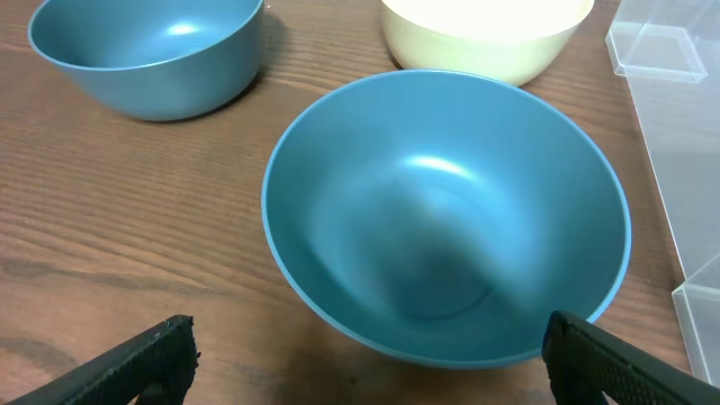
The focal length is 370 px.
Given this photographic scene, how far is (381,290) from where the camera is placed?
0.667 ft

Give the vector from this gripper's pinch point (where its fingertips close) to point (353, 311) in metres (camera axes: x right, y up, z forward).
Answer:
(-0.003, -0.020, 0.088)

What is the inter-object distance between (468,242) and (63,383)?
195mm

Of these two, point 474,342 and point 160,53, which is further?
point 160,53

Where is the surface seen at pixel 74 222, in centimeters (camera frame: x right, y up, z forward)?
(-18.9, -1.3, 23.8)

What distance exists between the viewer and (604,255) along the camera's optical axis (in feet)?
0.514

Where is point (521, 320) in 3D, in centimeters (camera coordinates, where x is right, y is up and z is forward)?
(7.6, -5.6, 17.4)

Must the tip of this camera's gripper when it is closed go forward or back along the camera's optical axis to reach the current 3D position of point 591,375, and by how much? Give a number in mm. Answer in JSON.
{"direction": "back", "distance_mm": 19}

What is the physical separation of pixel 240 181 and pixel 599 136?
0.266 metres

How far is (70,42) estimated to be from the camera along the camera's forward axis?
278 millimetres

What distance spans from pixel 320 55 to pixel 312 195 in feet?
0.602

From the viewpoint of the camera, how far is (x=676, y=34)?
344 mm

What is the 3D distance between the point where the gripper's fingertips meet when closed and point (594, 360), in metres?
0.053

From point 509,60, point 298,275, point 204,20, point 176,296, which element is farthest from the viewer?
point 204,20

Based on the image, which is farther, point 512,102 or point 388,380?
point 512,102

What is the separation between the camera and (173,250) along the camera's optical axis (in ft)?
0.736

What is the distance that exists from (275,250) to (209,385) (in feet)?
0.292

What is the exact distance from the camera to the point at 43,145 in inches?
10.97

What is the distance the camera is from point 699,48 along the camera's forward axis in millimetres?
331

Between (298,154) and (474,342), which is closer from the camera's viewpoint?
(474,342)

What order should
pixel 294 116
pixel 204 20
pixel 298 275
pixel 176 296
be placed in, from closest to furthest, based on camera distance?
1. pixel 298 275
2. pixel 176 296
3. pixel 294 116
4. pixel 204 20

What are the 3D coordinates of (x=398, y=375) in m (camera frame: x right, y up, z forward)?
(0.018, -0.086, 0.181)

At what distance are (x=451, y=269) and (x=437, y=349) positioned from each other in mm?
52

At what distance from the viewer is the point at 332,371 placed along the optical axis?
0.599ft

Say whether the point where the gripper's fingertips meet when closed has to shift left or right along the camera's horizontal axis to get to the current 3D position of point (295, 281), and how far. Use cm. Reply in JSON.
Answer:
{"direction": "left", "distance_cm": 2.5}

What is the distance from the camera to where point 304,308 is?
0.662ft

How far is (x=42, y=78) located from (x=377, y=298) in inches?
14.38
